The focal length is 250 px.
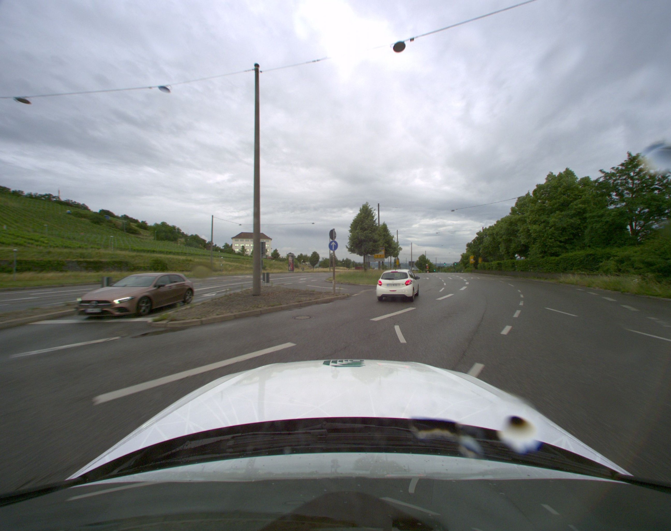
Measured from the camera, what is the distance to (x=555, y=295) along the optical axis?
1291 centimetres

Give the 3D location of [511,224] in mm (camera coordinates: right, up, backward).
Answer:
(27309, 6243, -40069)

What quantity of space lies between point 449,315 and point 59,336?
1040 cm

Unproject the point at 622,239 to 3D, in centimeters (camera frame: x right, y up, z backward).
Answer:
(2745, 230, -2438)

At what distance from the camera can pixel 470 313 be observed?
827 centimetres

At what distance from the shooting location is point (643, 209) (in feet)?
80.1

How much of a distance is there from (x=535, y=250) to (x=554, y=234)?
358 centimetres

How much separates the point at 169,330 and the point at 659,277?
21.7m

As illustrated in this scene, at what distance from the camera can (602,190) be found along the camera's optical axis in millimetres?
23301

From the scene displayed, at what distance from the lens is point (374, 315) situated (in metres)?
8.06

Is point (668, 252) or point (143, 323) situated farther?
point (668, 252)

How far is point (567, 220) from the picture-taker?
1140 inches

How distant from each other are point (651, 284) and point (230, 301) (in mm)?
20589

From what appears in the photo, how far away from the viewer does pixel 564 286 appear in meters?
19.5

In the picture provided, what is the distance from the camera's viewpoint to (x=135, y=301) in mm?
8294

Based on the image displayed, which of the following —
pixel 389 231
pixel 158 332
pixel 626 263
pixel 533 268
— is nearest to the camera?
pixel 158 332

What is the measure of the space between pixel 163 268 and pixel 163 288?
184 feet

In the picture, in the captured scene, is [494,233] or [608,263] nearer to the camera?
[608,263]

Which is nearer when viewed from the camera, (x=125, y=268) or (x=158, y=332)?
(x=158, y=332)

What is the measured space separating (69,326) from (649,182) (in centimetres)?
3758

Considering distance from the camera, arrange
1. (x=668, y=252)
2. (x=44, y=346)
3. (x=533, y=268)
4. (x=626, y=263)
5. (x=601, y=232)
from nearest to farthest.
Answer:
(x=44, y=346) < (x=668, y=252) < (x=626, y=263) < (x=601, y=232) < (x=533, y=268)

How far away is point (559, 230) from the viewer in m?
29.0

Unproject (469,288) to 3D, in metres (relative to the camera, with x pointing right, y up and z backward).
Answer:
(8.91, -1.67, -17.35)
